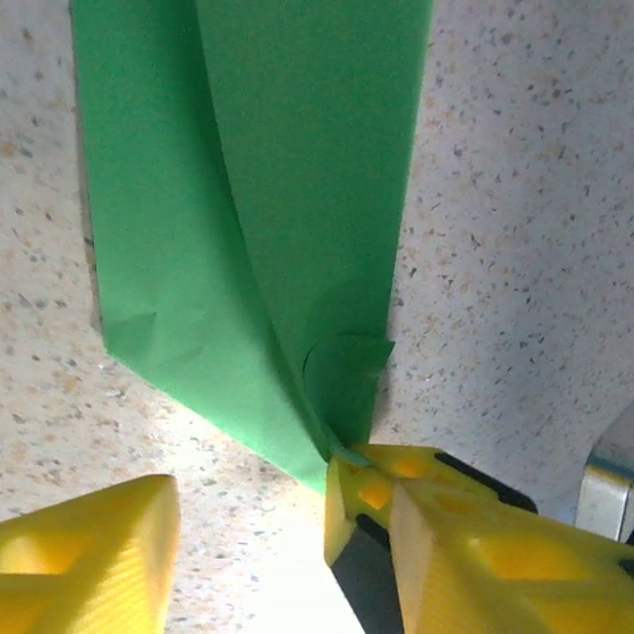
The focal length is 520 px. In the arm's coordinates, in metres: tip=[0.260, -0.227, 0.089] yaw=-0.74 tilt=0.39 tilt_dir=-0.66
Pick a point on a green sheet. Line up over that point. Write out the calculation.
Green sheet: pixel (247, 126)
Spot straight below the gripper: (187, 326)
Offset right in the image ~ 0.022 m
Offset up in the image ~ 0.058 m
Image right, in the arm's axes = (cos(yaw), sin(yaw)) = (cos(-0.74), sin(-0.74)) = (0.738, -0.674)
Image up, in the arm's axes = (-sin(yaw), cos(yaw)) = (0.674, 0.738)
Move = offset right * image right + offset up * image up = 0.022 * (0.738, -0.674) + 0.058 * (0.674, 0.738) = (0.055, 0.028) m
New position = tip + move = (0.260, -0.227) + (0.055, 0.028) = (0.315, -0.199) m
Distance to move = sqrt(0.055**2 + 0.028**2) = 0.062 m
Lined up already (within 0.02 m)? 0.062 >= 0.02, so no
